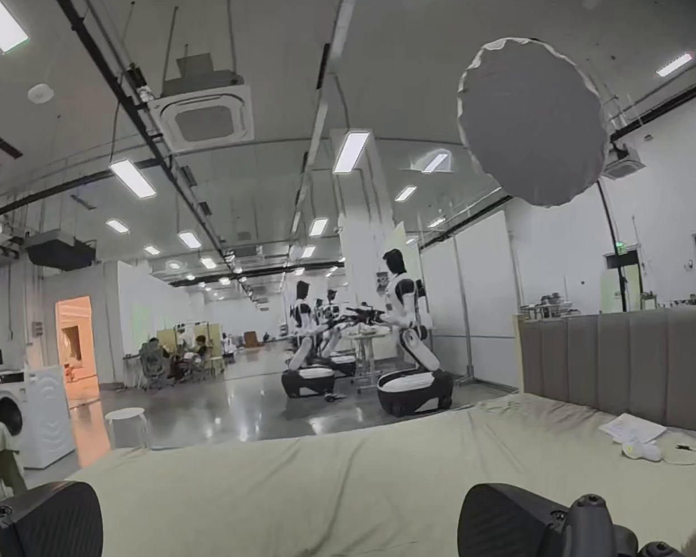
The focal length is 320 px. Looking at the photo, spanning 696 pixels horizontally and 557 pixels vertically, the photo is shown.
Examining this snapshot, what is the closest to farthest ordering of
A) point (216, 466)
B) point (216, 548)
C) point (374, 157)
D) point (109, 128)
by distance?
1. point (216, 548)
2. point (216, 466)
3. point (109, 128)
4. point (374, 157)

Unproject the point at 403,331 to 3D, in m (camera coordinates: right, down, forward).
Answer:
(0.536, 0.487, 3.014)

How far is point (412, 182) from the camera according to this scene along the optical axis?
9.340 m

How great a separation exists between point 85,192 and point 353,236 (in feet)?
22.920

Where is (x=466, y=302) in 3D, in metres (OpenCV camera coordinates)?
(1.477, 0.253, 3.826)

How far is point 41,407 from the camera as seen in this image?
1.598 meters

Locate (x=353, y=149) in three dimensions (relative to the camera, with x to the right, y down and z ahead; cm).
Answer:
(15.1, -199.5, 476.1)

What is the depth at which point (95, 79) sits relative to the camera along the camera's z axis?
343.5cm

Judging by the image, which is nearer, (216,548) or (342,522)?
(216,548)

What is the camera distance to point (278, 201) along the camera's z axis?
359.20 inches

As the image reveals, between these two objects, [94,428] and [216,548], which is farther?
[94,428]

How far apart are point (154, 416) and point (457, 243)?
4.689m

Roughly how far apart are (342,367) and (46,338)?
7.169 meters

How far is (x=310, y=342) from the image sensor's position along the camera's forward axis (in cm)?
428.7

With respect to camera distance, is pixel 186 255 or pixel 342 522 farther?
pixel 186 255

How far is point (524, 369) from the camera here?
1.402 metres

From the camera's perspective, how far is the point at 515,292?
9.639 ft

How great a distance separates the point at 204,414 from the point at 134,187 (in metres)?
3.655

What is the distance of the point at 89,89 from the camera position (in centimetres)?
354.8

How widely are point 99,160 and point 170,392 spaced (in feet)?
17.537

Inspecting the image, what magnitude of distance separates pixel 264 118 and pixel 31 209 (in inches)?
247.25

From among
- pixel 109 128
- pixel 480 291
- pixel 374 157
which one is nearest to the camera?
pixel 480 291

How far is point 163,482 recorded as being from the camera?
2.385 feet
